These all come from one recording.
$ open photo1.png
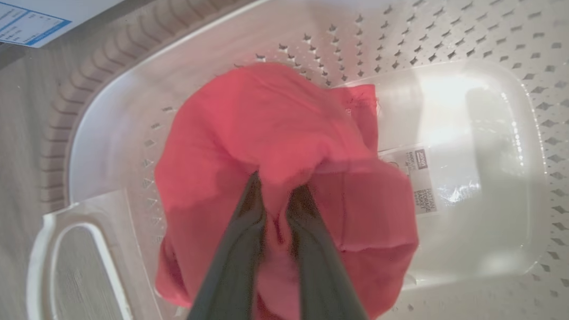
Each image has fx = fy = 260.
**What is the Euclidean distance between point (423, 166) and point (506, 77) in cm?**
9.0 centimetres.

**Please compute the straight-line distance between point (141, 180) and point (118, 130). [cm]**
3.8 centimetres.

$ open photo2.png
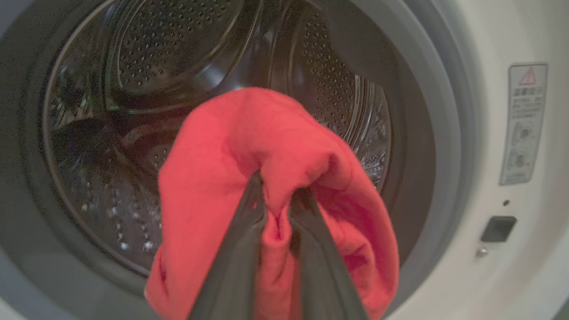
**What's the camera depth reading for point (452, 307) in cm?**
22.4 centimetres.

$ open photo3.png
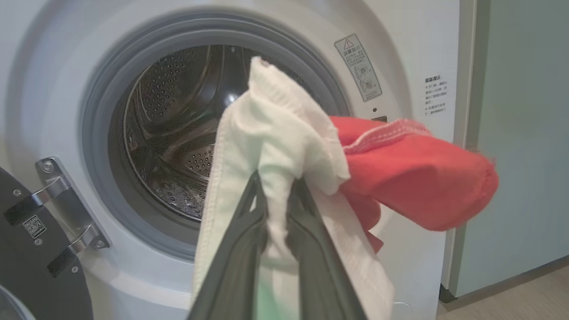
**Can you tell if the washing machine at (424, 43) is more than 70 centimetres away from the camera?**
No.

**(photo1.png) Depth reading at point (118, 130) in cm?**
14.4 centimetres.

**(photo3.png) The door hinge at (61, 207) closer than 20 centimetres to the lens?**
No.

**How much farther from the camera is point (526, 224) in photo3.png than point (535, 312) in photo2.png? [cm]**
23.8 centimetres.

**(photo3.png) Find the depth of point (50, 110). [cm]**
27.3 centimetres.

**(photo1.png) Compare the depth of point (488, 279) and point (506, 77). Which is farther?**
Point (488, 279).

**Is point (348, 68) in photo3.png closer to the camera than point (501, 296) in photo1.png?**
No.

